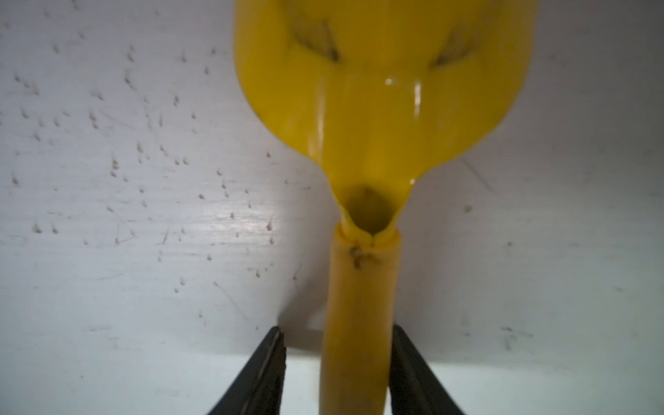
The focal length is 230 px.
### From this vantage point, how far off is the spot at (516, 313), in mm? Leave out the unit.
89

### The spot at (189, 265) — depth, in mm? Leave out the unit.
85

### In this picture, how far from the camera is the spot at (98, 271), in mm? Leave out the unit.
87

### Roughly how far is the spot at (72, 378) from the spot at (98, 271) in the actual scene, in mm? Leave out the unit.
62

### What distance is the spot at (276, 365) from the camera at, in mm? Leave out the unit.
82

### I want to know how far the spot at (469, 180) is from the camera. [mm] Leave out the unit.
73

